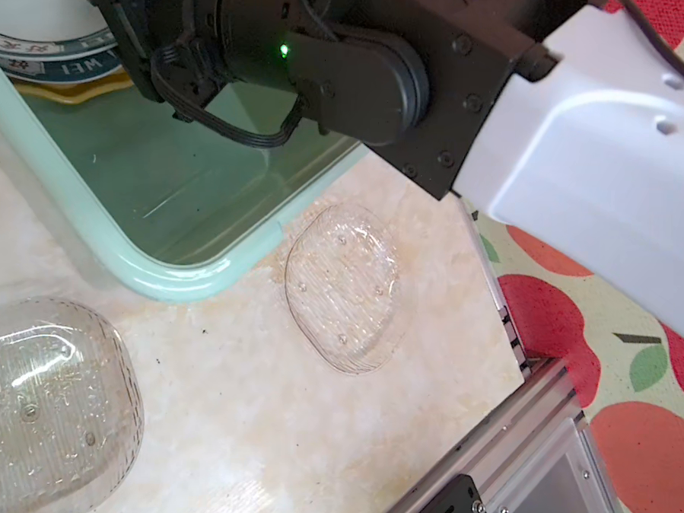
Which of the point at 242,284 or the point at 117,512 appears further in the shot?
the point at 242,284

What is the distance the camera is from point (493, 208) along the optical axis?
0.185 metres

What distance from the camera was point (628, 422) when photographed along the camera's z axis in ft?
2.126

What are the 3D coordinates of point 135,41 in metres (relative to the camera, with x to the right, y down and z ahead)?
(-0.111, -0.106, 0.267)

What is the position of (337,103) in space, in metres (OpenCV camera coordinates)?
(-0.003, -0.050, 0.187)

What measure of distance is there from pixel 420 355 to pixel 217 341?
228 millimetres

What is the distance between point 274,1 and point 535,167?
119mm

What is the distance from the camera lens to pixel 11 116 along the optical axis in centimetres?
18.6

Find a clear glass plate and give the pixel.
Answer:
[20,411]

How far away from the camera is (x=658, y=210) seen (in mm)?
159

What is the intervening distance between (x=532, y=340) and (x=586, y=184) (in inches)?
22.78

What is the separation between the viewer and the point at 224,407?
41.3cm

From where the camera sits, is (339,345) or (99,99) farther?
(339,345)

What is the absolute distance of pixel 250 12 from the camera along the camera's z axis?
21.7 centimetres

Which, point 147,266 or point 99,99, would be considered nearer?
point 147,266

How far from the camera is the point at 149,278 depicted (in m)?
0.206

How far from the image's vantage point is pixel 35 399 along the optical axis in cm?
32.9

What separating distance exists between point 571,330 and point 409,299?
0.771 feet
